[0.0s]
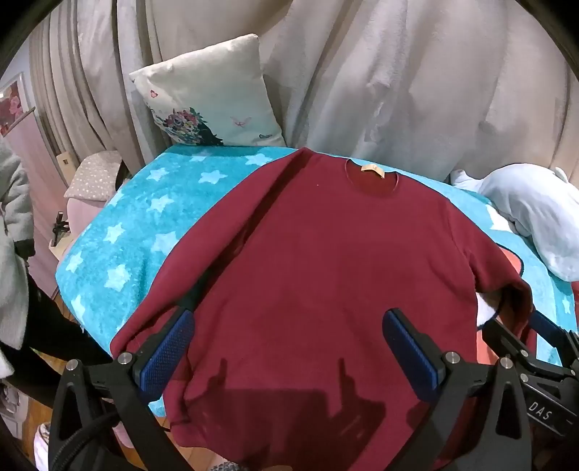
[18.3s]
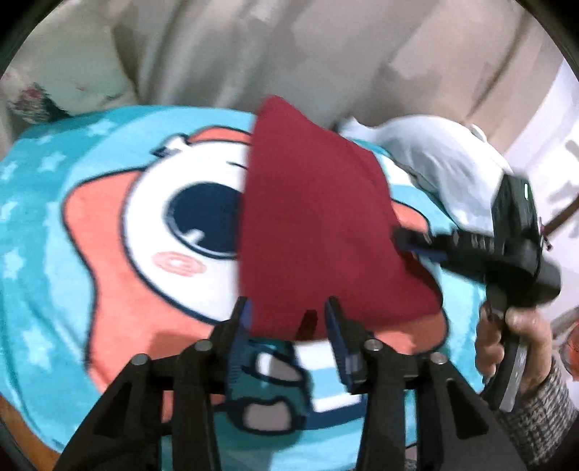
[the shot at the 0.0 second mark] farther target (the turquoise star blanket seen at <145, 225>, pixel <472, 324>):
the turquoise star blanket seen at <145, 225>
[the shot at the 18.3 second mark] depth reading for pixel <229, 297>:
7.5 in
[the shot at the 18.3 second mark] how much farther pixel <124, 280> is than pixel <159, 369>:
3.9 in
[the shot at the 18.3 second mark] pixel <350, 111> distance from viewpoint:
15.8 in
